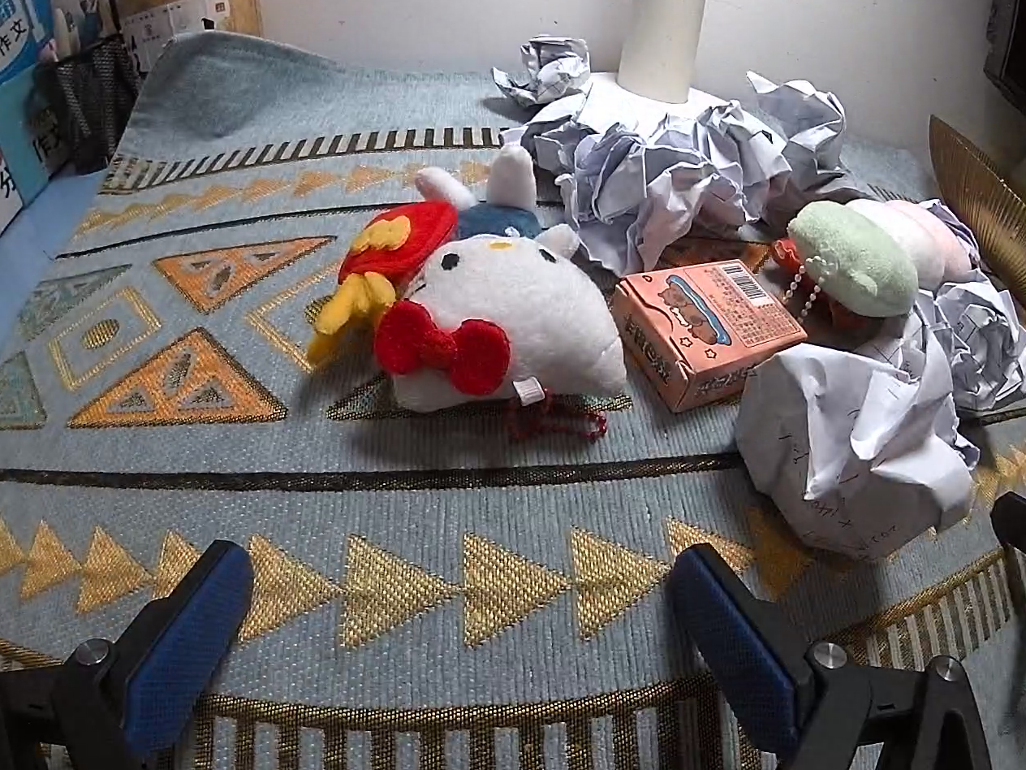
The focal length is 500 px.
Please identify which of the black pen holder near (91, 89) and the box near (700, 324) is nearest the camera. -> the box
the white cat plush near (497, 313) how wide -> approximately 5.6 cm
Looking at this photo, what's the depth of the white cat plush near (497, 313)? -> approximately 11.3 cm
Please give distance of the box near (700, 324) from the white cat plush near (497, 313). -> approximately 6.5 cm
